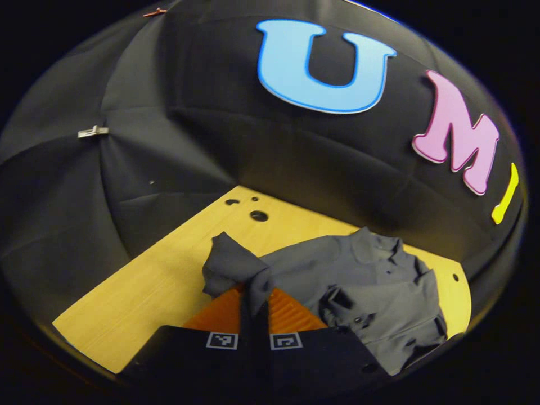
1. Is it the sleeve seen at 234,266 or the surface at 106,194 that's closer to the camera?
The nearer one is the sleeve seen at 234,266.
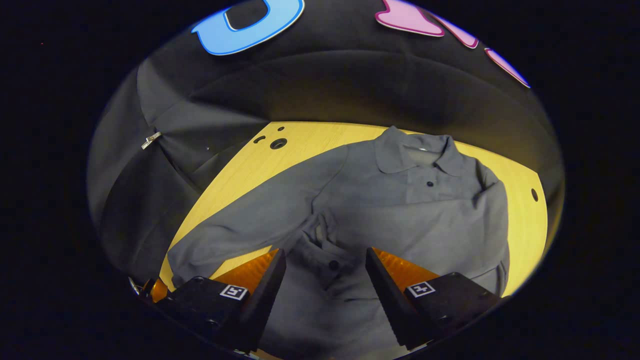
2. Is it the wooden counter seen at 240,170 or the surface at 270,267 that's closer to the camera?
The nearer one is the surface at 270,267.
